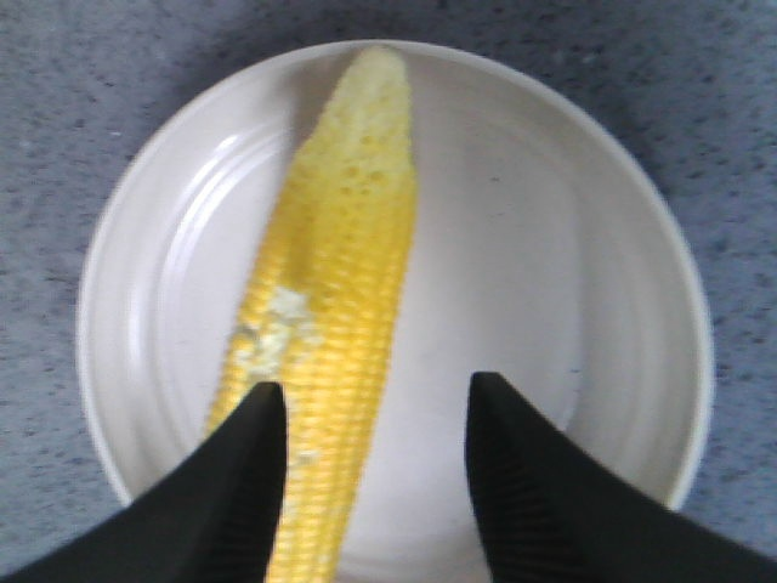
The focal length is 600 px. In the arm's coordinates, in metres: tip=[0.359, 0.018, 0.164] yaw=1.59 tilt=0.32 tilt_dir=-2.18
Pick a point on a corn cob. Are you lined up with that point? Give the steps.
Corn cob: pixel (333, 303)
Going straight down, the gripper lands at: (431, 311)
Gap right in the image ~ -0.023 m
Gap up in the image ~ 0.009 m
Image right, in the arm's axes = (cos(yaw), sin(yaw)) = (cos(1.59), sin(1.59)) = (-0.019, 1.000)
Image up, in the arm's axes = (-sin(yaw), cos(yaw)) = (-1.000, -0.019)
Move = gap right * image right + gap up * image up = -0.023 * (-0.019, 1.000) + 0.009 * (-1.000, -0.019) = (-0.009, -0.023) m
Target = tip + move = (0.359, 0.018) + (-0.009, -0.023) = (0.350, -0.005) m
Length of the move = sqrt((-0.009)**2 + (-0.023)**2) = 0.025 m
Lined up (within 0.02 m)? 0.025 >= 0.02, so no
